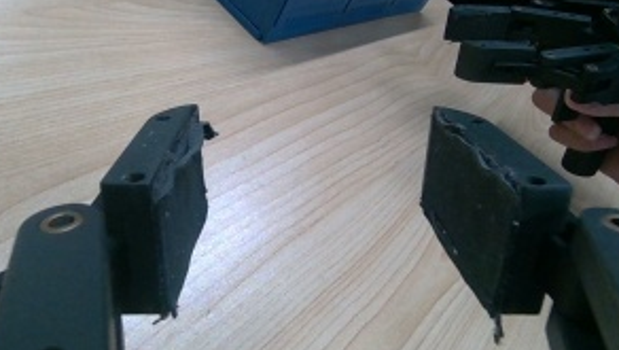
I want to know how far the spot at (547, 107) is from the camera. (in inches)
around 13.0 inches
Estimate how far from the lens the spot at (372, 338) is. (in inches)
around 8.0 inches
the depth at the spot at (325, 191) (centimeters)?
around 24.5 centimeters
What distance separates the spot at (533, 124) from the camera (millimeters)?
around 429 millimeters
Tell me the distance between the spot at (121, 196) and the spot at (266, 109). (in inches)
around 7.7 inches
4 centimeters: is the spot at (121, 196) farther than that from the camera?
yep
